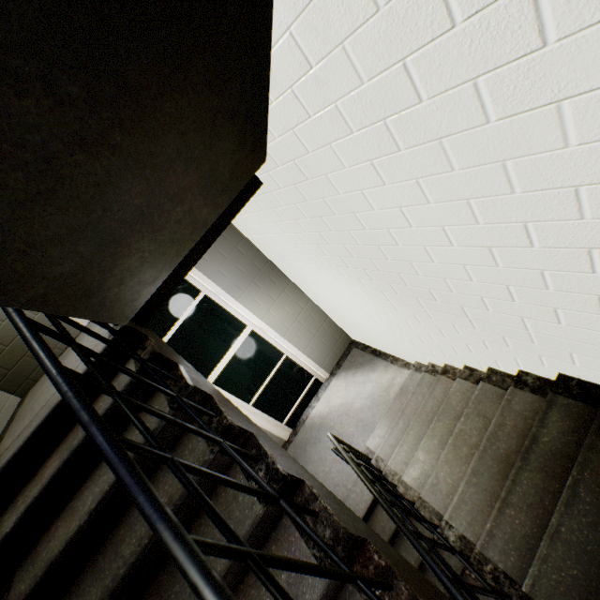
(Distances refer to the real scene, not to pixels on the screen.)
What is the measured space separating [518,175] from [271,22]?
120 cm

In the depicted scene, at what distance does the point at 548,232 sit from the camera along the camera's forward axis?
1312 millimetres

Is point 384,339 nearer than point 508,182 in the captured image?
No

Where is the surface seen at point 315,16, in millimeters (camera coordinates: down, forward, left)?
(-1080, 1143, -59)

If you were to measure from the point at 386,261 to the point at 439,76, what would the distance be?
142cm

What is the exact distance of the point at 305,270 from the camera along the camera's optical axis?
385 centimetres

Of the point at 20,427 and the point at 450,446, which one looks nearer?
the point at 20,427

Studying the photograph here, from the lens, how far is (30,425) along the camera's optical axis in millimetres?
1973

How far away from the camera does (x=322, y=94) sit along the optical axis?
1.42 meters

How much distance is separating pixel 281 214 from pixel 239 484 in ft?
7.58

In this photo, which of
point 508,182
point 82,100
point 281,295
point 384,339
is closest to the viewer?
point 82,100

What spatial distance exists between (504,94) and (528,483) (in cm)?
227

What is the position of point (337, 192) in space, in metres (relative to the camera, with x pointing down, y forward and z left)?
(-0.72, 2.01, -0.25)

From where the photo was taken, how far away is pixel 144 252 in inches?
61.0

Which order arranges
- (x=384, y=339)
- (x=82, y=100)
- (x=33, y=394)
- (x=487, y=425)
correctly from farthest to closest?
1. (x=384, y=339)
2. (x=33, y=394)
3. (x=487, y=425)
4. (x=82, y=100)

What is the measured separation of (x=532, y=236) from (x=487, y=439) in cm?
179

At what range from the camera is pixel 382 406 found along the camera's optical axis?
434 cm

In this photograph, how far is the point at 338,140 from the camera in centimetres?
160

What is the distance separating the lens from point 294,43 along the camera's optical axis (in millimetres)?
1289

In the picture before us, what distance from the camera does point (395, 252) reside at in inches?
86.6

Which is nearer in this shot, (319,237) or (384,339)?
(319,237)

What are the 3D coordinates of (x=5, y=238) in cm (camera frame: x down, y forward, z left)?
(-17, 85, 84)

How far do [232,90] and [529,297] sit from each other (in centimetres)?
191
